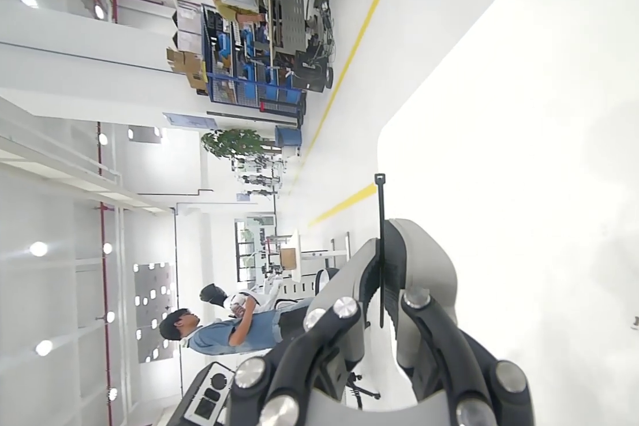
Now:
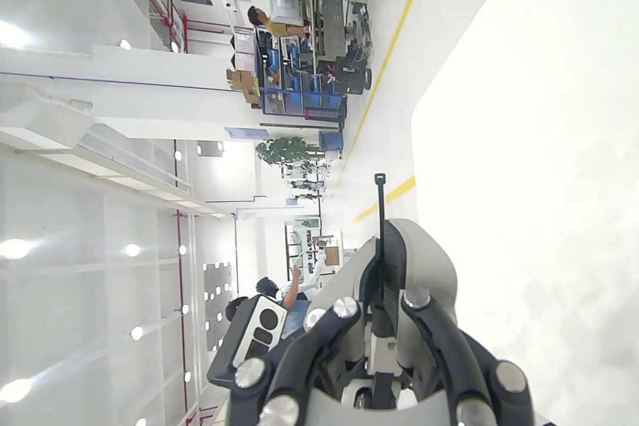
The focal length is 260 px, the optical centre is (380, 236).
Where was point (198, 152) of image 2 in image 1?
[129, 137]
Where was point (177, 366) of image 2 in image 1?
[99, 383]
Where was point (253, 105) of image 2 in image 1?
[198, 91]
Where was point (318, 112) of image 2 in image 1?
[274, 105]
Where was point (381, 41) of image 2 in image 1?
[344, 41]
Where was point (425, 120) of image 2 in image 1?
[391, 144]
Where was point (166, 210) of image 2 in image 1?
[86, 202]
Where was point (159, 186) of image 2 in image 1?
[76, 174]
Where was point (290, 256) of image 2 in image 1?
[240, 255]
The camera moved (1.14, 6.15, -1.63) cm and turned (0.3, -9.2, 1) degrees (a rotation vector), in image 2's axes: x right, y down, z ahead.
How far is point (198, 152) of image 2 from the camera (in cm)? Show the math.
Same point in image 1: (129, 137)
Lens distortion: small
Without the rotation = (129, 137) rotated by (-0.3, 9.2, -1) degrees = (198, 154)
Parallax in y = 154 − 152 = 2 px, too small to triangulate
Depth ≈ 632.7 cm
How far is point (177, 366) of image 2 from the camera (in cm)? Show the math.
Same point in image 1: (99, 383)
Lens distortion: small
Without the rotation = (99, 383) rotated by (-0.3, 9.2, -1) degrees = (178, 368)
Parallax in y = 368 − 366 = 2 px, too small to triangulate
Depth ≈ 560.1 cm
